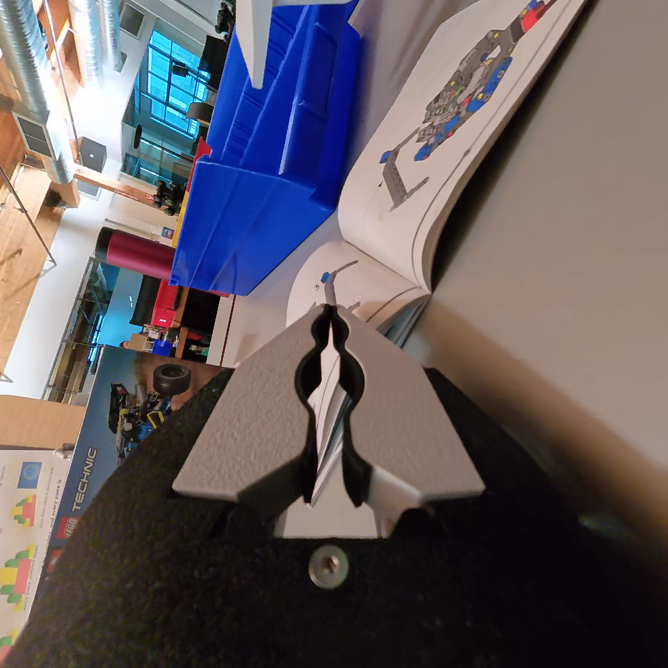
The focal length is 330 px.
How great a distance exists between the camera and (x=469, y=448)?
73 millimetres

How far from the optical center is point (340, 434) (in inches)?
6.93

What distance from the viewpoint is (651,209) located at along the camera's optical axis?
0.08 metres

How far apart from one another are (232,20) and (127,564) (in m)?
3.44

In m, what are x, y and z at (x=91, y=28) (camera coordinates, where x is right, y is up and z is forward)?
(-3.505, 4.368, 4.806)

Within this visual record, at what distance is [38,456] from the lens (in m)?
0.40

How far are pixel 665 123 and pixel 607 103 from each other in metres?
0.02

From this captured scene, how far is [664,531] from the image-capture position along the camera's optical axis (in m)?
0.07

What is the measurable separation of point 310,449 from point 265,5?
0.673ft

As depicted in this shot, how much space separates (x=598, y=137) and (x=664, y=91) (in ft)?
0.05

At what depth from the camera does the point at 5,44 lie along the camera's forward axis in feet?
10.82

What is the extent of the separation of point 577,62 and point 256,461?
0.16 meters

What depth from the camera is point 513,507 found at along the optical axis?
0.201 feet

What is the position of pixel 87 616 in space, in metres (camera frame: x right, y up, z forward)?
(-0.036, -0.041, 0.046)

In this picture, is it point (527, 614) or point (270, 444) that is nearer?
point (527, 614)

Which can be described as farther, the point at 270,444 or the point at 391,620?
the point at 270,444

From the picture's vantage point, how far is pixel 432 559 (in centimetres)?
5.0

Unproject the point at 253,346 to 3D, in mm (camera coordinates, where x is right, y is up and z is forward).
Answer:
(-96, -17, 382)

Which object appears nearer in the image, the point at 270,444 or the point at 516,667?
the point at 516,667

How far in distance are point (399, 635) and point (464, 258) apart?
12.2 cm

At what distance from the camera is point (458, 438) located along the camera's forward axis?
0.07 metres
